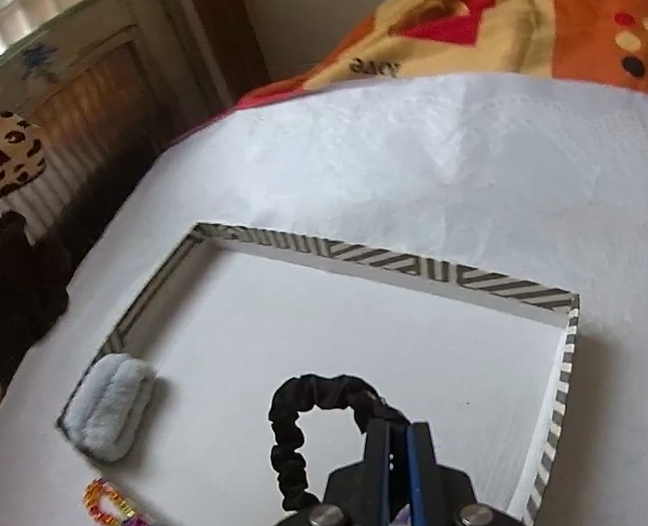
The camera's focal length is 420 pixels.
In camera coordinates, the pale blue fluffy hair clip at (113, 409) has a depth of 0.27 metres.
Seen from the camera, of the surface at (197, 495) and the surface at (53, 342) the further one is the surface at (53, 342).
Ranking the surface at (620, 188) and the surface at (496, 41) by depth, the farther comes out as the surface at (496, 41).
In this photo, of the surface at (512, 113) and the surface at (345, 502), the one closer to the camera is the surface at (345, 502).
The surface at (200, 331) appears at a camera distance of 0.33 metres.
The 3D distance between the surface at (197, 495) and the pale blue fluffy hair clip at (113, 409) comes to 0.09 metres.
